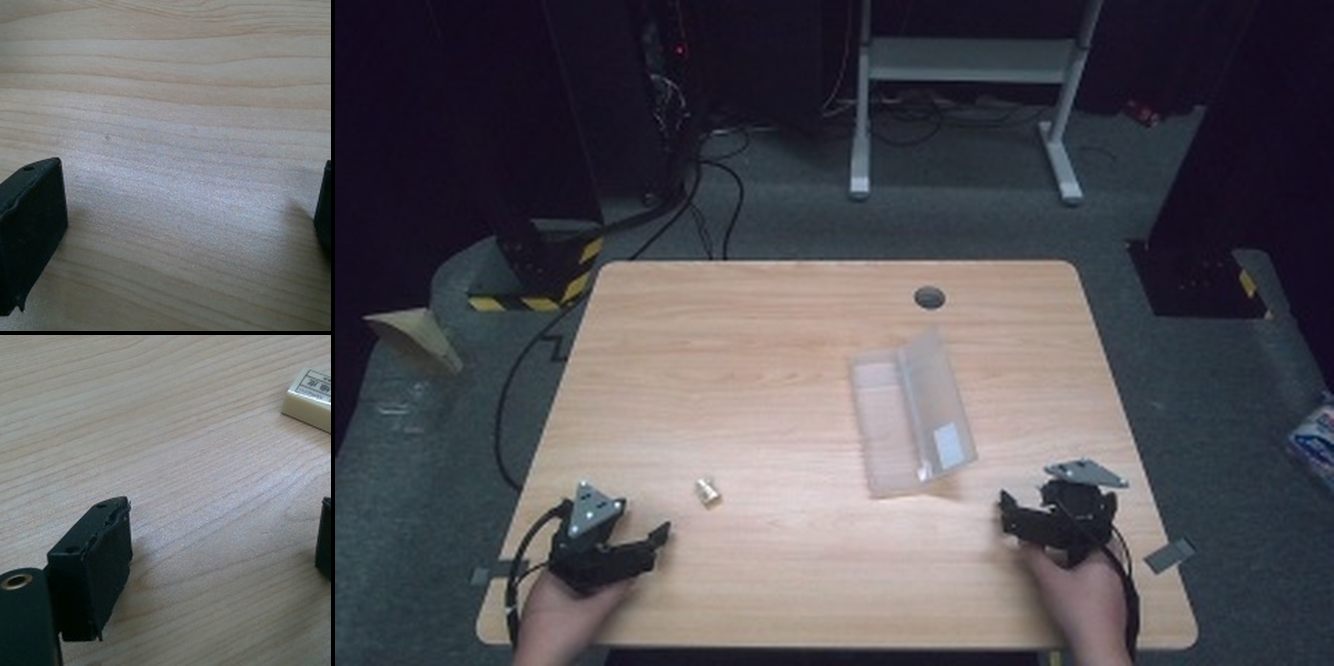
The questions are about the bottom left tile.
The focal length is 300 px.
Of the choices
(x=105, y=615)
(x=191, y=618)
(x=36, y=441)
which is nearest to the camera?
(x=105, y=615)

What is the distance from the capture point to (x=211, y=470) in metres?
0.124

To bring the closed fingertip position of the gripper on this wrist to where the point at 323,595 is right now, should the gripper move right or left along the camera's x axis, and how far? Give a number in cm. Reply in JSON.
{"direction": "right", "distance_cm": 3.2}

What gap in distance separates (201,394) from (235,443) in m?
0.034

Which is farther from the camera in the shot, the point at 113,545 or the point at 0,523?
the point at 0,523

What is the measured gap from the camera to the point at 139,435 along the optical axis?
0.449ft

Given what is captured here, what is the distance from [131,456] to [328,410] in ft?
0.283

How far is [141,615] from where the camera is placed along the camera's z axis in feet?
0.324

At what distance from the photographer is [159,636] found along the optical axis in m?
0.095

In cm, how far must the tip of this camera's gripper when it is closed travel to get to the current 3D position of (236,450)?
3.5

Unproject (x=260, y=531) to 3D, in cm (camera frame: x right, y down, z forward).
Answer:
(3.5, 1.2, 10.9)

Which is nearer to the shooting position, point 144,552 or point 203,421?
point 144,552

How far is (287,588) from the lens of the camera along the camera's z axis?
9.8cm

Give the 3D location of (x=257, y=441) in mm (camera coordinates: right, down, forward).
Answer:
(41, -26, 130)

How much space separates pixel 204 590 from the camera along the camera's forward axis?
101 millimetres

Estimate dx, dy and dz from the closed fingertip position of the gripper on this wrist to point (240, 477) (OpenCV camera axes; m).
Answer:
(0.010, -0.017, 0.009)

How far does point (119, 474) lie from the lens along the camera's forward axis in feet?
0.417

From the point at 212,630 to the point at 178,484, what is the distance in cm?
5.7

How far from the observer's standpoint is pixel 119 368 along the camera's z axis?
0.527 feet

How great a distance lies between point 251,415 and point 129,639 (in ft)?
0.351

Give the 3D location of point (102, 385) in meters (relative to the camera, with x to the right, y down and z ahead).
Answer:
(-0.031, -0.058, 0.155)

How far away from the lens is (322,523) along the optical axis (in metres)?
0.084

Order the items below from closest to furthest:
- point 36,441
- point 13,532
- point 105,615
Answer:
point 105,615
point 13,532
point 36,441

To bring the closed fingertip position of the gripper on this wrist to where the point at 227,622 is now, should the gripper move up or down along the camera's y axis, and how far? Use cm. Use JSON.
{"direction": "down", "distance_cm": 3.2}

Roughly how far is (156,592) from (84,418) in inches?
3.48

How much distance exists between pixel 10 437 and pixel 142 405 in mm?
61

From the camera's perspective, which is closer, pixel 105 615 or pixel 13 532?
pixel 105 615
